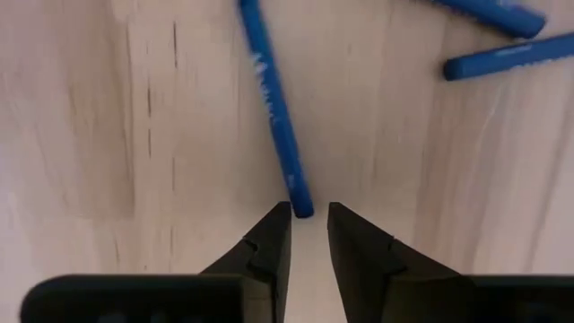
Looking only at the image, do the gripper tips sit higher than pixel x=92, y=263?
Yes.
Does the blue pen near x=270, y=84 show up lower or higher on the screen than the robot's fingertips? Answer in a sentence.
In the picture, the blue pen near x=270, y=84 appears higher than the robot's fingertips.
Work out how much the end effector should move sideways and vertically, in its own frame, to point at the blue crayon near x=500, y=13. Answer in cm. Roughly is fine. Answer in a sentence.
In the end effector's frame, pointing the fingers straight at the blue crayon near x=500, y=13 calls for a shift of 6cm to the right and 7cm up.
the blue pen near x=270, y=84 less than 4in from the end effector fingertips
yes
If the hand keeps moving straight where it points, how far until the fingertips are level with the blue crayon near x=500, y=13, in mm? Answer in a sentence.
Along the gripper's pointing direction, the blue crayon near x=500, y=13 lies ahead of the fingertips by 6mm.
